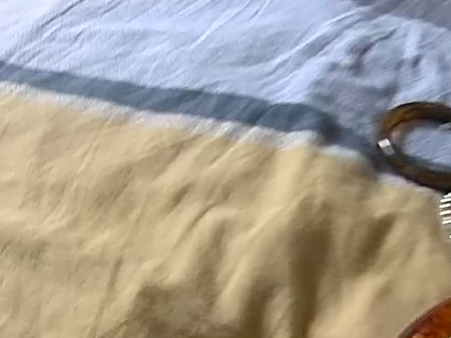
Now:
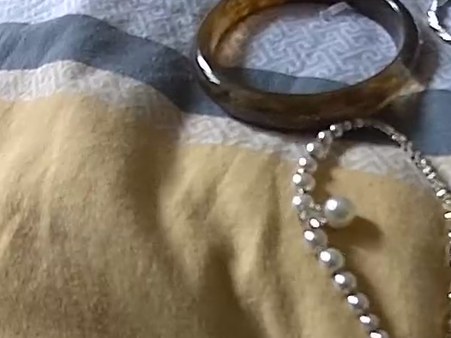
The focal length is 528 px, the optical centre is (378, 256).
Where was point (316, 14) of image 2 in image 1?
[438, 127]
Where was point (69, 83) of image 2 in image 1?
[317, 146]
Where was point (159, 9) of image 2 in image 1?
[350, 111]
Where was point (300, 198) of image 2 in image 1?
[446, 219]
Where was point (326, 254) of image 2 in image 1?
out of view
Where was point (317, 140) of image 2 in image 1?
[450, 195]
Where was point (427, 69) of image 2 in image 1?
out of view
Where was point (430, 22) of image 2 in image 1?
out of view
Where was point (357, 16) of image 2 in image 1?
out of view
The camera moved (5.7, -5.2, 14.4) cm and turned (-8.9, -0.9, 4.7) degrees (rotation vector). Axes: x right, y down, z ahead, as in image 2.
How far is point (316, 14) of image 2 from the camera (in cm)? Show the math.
In image 1: (438, 127)
Lens distortion: too large to triangulate
Estimated depth ≈ 17.1 cm
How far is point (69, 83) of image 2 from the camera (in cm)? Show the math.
In image 1: (317, 146)
Lens distortion: too large to triangulate
Estimated depth ≈ 13.6 cm
